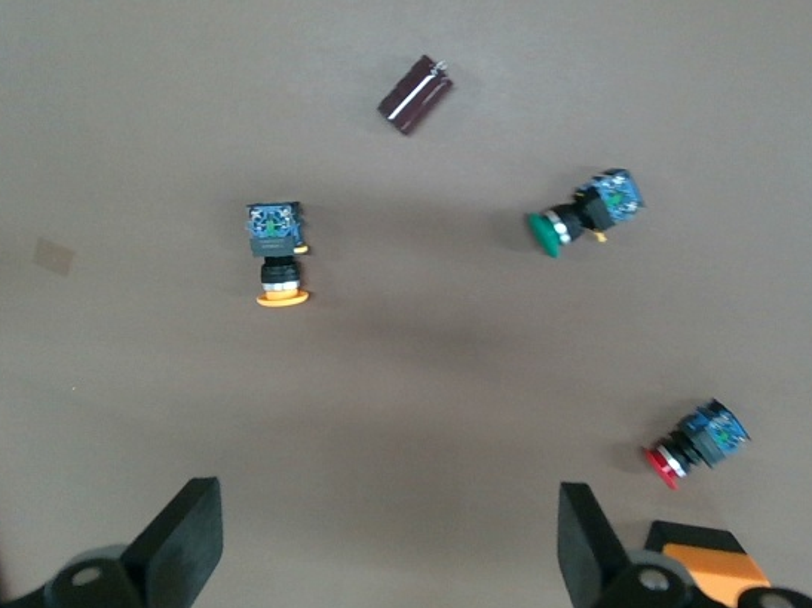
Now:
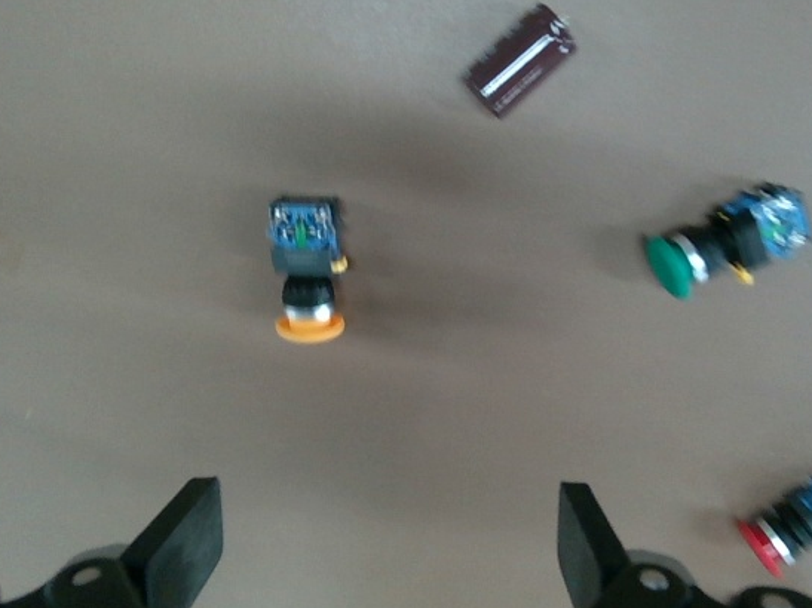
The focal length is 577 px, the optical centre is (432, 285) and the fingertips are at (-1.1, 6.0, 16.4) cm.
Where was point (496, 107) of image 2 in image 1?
[402, 128]
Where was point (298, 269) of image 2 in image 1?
[270, 251]
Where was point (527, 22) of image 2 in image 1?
[415, 68]
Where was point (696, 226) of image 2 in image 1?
[564, 204]
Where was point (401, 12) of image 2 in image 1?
[333, 68]
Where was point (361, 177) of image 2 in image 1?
[313, 184]
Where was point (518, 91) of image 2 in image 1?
[416, 115]
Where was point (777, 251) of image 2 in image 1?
[619, 215]
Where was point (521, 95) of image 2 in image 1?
[420, 118]
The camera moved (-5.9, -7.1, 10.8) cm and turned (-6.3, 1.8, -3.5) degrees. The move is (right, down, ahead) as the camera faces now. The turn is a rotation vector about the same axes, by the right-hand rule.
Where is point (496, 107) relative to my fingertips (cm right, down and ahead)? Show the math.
In image 1: (402, 128)
Lens distortion: small
Without the rotation = (402, 128) rotated by (6.3, -1.8, 3.5) degrees = (394, 55)
Disparity in x = 394 - 496 = -102 px
Pixels from centre = 394 - 432 = -38 px
Depth = (focal length * move right - pixels from centre * move ahead) / disparity = (577 * (-5.9) - (-38) * 10.8) / (-102) = (-3404.3 - (-410.4)) / (-102) = -2993.9 / (-102) = 29.4 cm
Right of the camera = (x - centre x) * depth / focal length = (496 - 432) * 29.4 / 577 = 3.3 cm
Down from the camera = (y - centre y) * depth / focal length = (107 - 285) * 29.4 / 577 = -9.1 cm
Offset = (right, down, depth) - fingertips = (3.3, -9.1, 29.4) - (-1.1, 6.0, 16.4) = (4.4, -15.1, 13.0) cm
Is that point where the fingertips would close? no
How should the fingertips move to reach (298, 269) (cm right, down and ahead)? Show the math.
In image 1: (270, 251)
Lens distortion: small
Without the rotation = (270, 251) rotated by (6.3, -1.8, 3.5) degrees = (252, 175)
Disparity in y = 175 - 269 = -94 px
Pixels from centre = 175 - 285 = -110 px
Depth = (focal length * move down - pixels from centre * move ahead) / disparity = (577 * (-7.1) - (-110) * 10.8) / (-94) = (-4096.7 - (-1188)) / (-94) = -2908.7 / (-94) = 30.9 cm
Right of the camera = (x - centre x) * depth / focal length = (298 - 432) * 30.9 / 577 = -7.2 cm
Down from the camera = (y - centre y) * depth / focal length = (269 - 285) * 30.9 / 577 = -0.9 cm
Offset = (right, down, depth) - fingertips = (-7.2, -0.9, 30.9) - (-1.1, 6.0, 16.4) = (-6.1, -6.9, 14.5) cm
Is that point where the fingertips would close? no
